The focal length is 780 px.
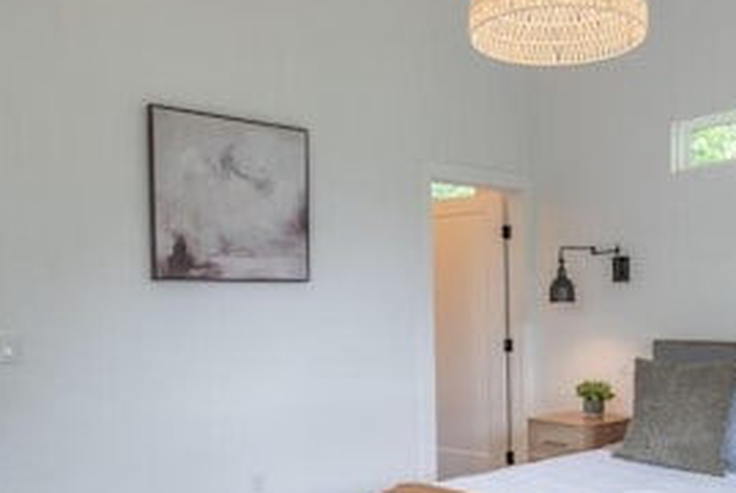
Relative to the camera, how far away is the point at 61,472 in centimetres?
339

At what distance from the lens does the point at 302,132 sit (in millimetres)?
4182

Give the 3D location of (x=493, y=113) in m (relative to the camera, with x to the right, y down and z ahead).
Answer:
(0.85, -0.85, 5.10)

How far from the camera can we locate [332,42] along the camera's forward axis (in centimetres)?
439

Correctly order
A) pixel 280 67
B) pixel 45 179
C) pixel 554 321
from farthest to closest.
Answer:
pixel 554 321, pixel 280 67, pixel 45 179

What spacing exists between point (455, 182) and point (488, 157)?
0.32 meters

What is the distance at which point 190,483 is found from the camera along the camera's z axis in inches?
146

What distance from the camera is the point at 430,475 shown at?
181 inches

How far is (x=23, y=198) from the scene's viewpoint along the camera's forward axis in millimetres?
3406

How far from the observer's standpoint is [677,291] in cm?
424

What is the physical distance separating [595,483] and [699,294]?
1636 mm

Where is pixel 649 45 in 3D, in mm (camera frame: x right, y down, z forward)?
(1689, -1184, 4549)

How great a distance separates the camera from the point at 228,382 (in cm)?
386

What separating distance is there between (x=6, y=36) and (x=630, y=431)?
3.11 metres

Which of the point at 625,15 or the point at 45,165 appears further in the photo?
the point at 45,165

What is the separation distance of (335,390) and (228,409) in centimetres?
62

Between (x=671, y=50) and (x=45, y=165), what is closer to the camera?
(x=45, y=165)

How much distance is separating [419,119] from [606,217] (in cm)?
129

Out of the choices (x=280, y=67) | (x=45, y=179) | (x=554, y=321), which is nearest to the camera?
(x=45, y=179)

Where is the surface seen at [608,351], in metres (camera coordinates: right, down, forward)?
(1.51, 0.66, 4.65)

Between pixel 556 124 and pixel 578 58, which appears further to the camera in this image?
pixel 556 124

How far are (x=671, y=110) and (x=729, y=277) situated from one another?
1.04 m

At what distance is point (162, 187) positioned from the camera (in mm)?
3713
